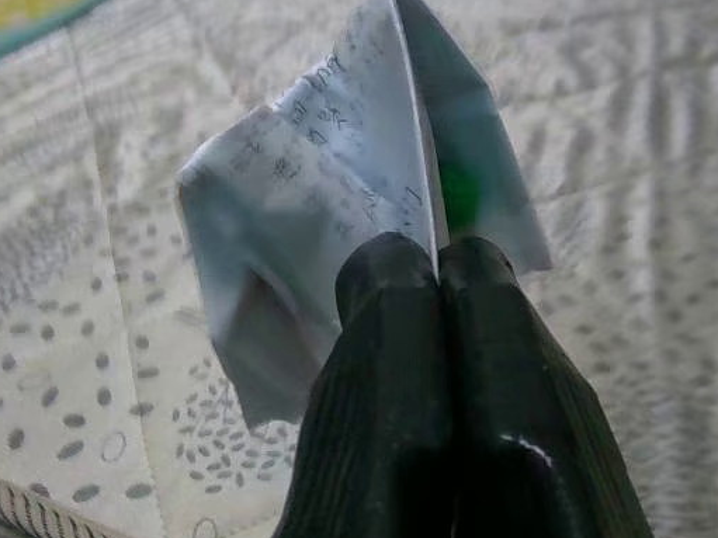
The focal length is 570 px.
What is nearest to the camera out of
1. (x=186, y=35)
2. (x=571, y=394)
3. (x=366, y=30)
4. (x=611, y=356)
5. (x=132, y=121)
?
(x=571, y=394)

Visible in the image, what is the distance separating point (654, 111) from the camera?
377 millimetres

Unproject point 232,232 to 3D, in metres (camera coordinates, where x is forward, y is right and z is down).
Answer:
(0.130, -0.029, -0.008)

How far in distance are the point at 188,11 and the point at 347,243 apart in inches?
18.88

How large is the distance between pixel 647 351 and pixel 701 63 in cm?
31.1

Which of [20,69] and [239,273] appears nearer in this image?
[239,273]

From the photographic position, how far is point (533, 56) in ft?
1.44

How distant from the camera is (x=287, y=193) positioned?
128 mm

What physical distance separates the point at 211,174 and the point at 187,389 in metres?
0.13

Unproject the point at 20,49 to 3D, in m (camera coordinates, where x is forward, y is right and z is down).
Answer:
(0.465, -0.275, -0.178)

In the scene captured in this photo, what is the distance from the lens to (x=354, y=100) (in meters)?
0.13

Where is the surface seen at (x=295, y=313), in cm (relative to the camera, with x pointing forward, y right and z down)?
(13.5, -1.5, 1.0)

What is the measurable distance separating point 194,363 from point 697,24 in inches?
20.13

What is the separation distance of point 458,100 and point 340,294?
0.05 metres

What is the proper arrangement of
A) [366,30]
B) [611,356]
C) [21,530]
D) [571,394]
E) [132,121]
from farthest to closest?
[132,121] → [611,356] → [21,530] → [366,30] → [571,394]

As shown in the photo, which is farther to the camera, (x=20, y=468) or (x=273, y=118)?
(x=20, y=468)

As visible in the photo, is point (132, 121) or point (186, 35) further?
point (186, 35)

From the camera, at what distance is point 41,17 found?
500 millimetres

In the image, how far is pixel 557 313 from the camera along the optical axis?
0.25m

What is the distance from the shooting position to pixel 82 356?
0.25 metres

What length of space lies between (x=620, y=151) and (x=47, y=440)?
0.34 meters

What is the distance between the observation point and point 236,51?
0.46 metres

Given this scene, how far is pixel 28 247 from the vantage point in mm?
299
